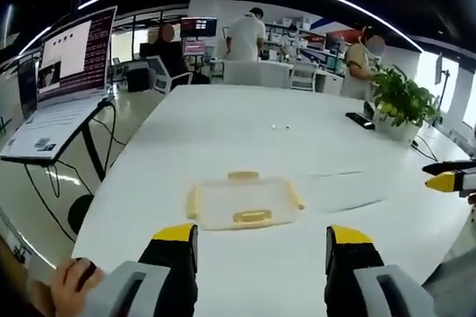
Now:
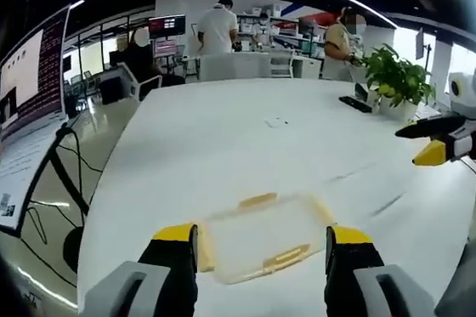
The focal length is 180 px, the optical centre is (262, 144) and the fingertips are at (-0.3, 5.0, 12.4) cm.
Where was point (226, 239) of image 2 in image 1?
[212, 198]
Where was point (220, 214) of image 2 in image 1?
[212, 182]
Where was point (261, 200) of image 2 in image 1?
[245, 177]
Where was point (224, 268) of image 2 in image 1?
[205, 219]
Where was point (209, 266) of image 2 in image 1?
[194, 213]
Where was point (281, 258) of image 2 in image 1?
[247, 215]
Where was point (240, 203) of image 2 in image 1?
[228, 175]
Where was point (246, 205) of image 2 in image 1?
[233, 178]
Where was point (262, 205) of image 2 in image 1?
[245, 181]
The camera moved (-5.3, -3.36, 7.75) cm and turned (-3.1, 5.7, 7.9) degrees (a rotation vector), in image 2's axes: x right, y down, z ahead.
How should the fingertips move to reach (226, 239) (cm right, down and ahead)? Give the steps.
In image 1: (212, 198)
Lens distortion: too large to triangulate
Estimated depth ≈ 21.7 cm
Right of the camera ≈ -4.9 cm
Down from the camera ≈ 12.9 cm
Offset = (right, down, depth) - fingertips = (-4.9, 12.9, 21.7) - (-0.3, 5.0, 12.4) = (-4.6, 7.9, 9.3) cm
Between the fingers? no
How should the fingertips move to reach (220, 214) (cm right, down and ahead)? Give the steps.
In image 1: (212, 182)
Lens distortion: too large to triangulate
Estimated depth ≈ 25.3 cm
Right of the camera ≈ -6.4 cm
Down from the camera ≈ 10.6 cm
Offset = (right, down, depth) - fingertips = (-6.4, 10.6, 25.3) - (-0.3, 5.0, 12.4) = (-6.1, 5.6, 12.9) cm
Between the fingers? no
